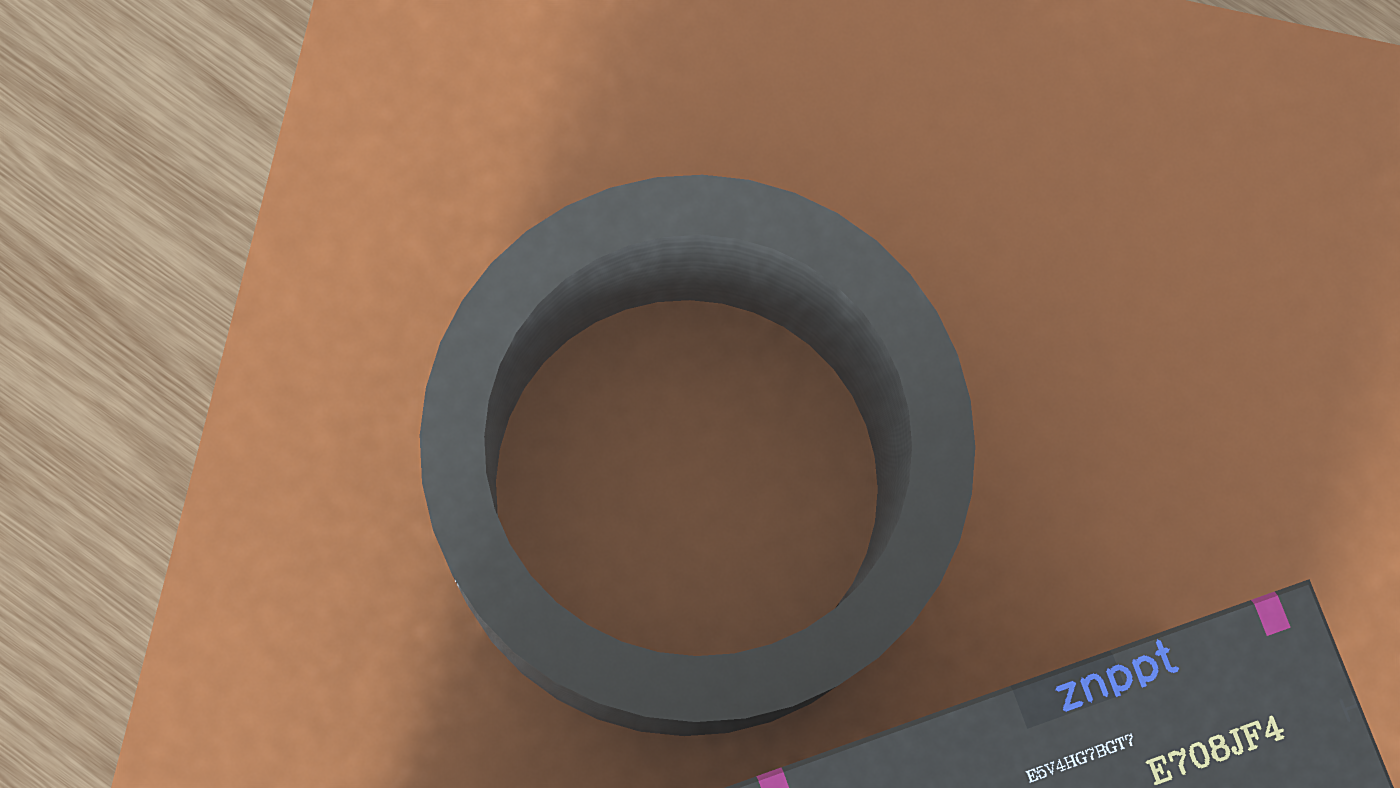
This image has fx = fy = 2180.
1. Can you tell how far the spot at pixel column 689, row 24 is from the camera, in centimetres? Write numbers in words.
forty-five centimetres
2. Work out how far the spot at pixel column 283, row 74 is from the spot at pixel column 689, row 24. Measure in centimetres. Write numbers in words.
fifty centimetres
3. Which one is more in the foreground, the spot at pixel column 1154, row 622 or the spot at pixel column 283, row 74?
the spot at pixel column 1154, row 622
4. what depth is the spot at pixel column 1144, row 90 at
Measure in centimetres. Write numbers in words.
forty-six centimetres
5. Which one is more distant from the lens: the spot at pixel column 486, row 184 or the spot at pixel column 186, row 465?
the spot at pixel column 186, row 465
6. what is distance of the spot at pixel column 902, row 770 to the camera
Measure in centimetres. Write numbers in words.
thirty-four centimetres
